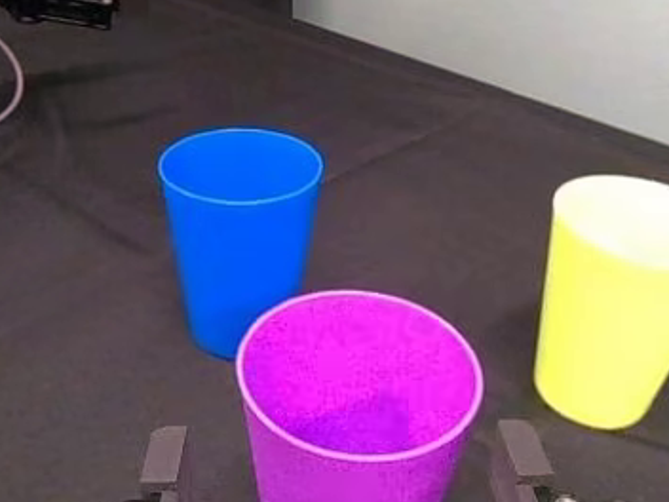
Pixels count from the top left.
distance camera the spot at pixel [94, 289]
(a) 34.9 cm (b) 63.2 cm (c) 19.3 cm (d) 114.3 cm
(a)
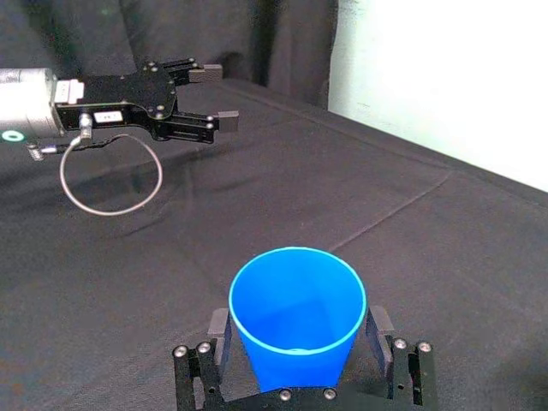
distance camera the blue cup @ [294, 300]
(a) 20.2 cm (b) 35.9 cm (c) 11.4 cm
(a)
